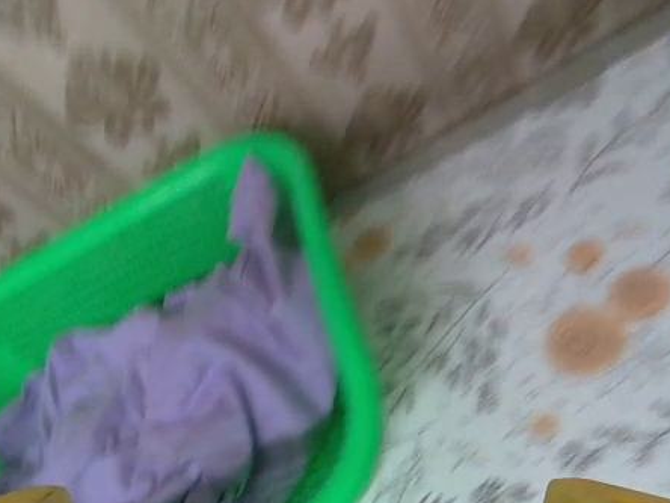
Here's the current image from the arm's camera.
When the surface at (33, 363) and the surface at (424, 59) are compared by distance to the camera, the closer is the surface at (424, 59).
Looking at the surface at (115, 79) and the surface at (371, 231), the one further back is the surface at (371, 231).
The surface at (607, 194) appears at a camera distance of 370mm.
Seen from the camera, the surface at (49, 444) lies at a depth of 432mm.
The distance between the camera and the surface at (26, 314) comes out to 454mm.
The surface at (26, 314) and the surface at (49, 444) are 104mm apart.
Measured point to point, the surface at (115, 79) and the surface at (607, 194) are 311mm apart.
